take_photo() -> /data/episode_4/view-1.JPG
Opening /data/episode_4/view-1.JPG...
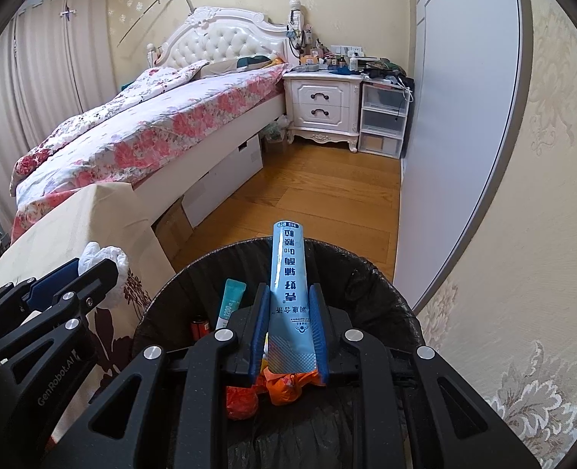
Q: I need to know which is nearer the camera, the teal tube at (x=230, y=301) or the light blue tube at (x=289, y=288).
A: light blue tube
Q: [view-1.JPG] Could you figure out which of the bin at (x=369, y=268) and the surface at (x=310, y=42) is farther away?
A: surface at (x=310, y=42)
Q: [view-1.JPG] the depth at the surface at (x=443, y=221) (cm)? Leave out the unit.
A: 39.7
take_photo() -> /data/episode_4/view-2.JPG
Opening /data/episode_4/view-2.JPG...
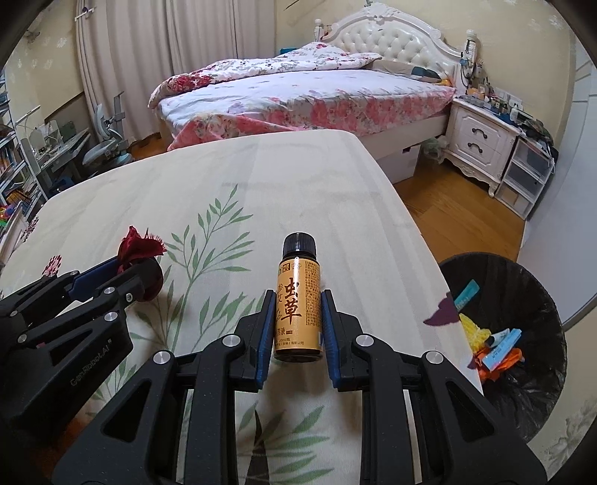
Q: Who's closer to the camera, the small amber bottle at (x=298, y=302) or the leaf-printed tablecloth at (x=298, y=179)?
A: small amber bottle
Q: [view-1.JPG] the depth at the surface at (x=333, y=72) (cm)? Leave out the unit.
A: 129.2
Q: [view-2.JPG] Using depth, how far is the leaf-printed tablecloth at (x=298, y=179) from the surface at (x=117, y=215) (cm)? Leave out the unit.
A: 23.3
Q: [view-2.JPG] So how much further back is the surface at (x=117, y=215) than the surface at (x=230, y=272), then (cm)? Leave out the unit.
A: 6.2
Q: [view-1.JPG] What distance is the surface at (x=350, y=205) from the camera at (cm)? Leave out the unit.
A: 116.7
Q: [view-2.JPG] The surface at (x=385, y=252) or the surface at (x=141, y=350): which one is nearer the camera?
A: surface at (x=141, y=350)
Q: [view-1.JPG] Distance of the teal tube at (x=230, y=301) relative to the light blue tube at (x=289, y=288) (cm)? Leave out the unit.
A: 16.5
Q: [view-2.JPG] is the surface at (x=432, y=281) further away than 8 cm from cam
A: Yes.
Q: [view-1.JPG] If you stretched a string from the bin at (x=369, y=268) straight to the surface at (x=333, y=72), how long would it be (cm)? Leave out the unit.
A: 157.3
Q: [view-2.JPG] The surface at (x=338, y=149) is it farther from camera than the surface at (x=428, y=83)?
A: No.
